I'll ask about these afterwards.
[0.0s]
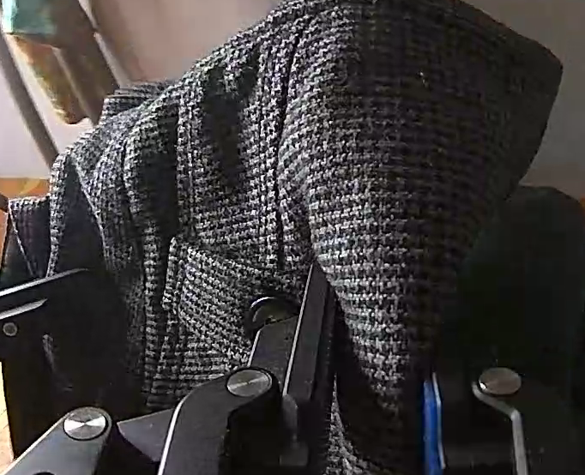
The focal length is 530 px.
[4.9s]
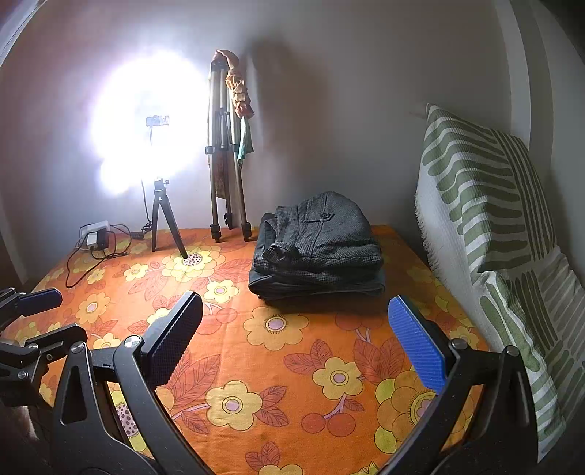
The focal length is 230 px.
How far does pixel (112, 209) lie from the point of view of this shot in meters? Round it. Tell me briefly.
The camera is 0.62 m from pixel (112, 209).
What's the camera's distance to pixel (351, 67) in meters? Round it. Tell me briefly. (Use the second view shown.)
Roughly 0.49 m from the viewpoint.
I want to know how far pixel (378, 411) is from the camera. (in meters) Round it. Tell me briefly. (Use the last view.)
Looks like 0.20 m.
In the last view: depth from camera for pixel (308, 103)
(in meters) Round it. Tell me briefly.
About 0.54 m.
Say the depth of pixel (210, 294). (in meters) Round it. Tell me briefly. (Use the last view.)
Close to 0.41 m.
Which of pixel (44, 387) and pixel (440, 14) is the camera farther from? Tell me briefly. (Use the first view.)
Pixel (44, 387), I'd say.
